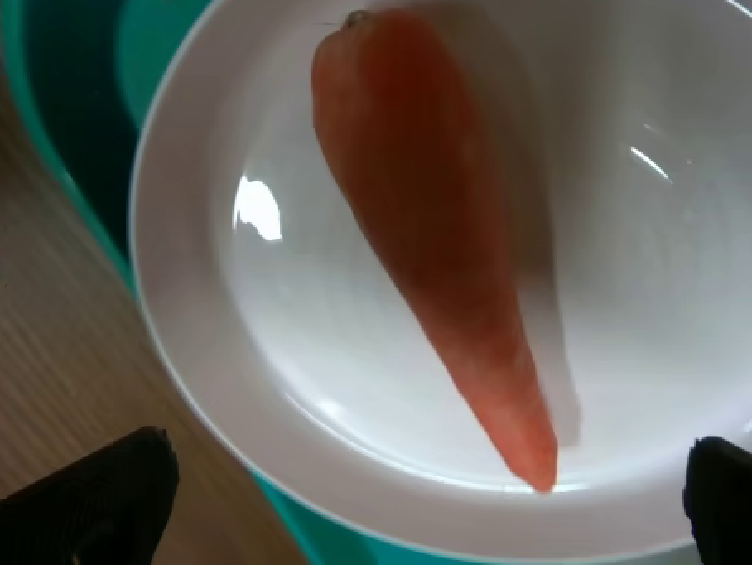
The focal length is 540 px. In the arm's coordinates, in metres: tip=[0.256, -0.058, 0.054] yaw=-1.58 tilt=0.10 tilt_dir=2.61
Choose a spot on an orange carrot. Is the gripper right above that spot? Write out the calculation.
Orange carrot: pixel (431, 252)
Going straight down, the gripper lands at: (436, 328)
Offset right in the image ≈ -0.001 m
Offset up in the image ≈ 0.021 m
Image right, in the arm's axes = (cos(yaw), sin(yaw)) = (cos(-1.58), sin(-1.58)) = (-0.009, -1.000)
Image up, in the arm's axes = (-sin(yaw), cos(yaw)) = (1.000, -0.009)
Move = offset right · image right + offset up · image up = -0.001 · (-0.009, -1.000) + 0.021 · (1.000, -0.009) = (0.021, 0.001) m
New position = tip + move = (0.256, -0.058) + (0.021, 0.001) = (0.277, -0.057) m
Length of the move = √(0.021² + 0.001²) = 0.021 m
Lined up (within 0.02 m)? 0.021 ≥ 0.02, so no
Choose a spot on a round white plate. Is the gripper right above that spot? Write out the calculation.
Round white plate: pixel (729, 232)
Going straight down, the gripper lands at: (436, 328)
Offset right in the image ≈ 0.070 m
Offset up in the image ≈ 0.020 m
Image right, in the arm's axes = (cos(yaw), sin(yaw)) = (cos(-1.58), sin(-1.58)) = (-0.009, -1.000)
Image up, in the arm's axes = (-sin(yaw), cos(yaw)) = (1.000, -0.009)
Move = offset right · image right + offset up · image up = 0.070 · (-0.009, -1.000) + 0.020 · (1.000, -0.009) = (0.019, -0.070) m
New position = tip + move = (0.256, -0.058) + (0.019, -0.070) = (0.275, -0.128) m
Length of the move = √(0.019² + (-0.070)²) = 0.073 m
Lined up (within 0.02 m)? 0.073 ≥ 0.02, so no
